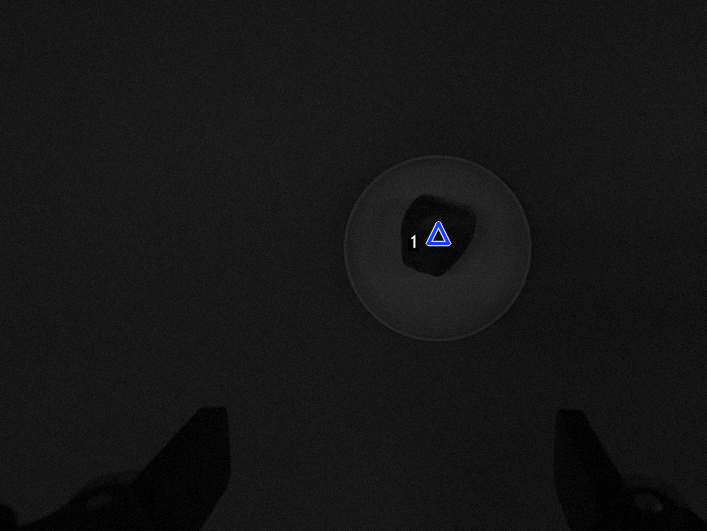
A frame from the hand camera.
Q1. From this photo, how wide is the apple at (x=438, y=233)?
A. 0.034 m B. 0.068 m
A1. B. 0.068 m

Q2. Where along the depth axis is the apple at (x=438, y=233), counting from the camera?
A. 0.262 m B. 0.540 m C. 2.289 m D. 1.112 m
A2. B. 0.540 m

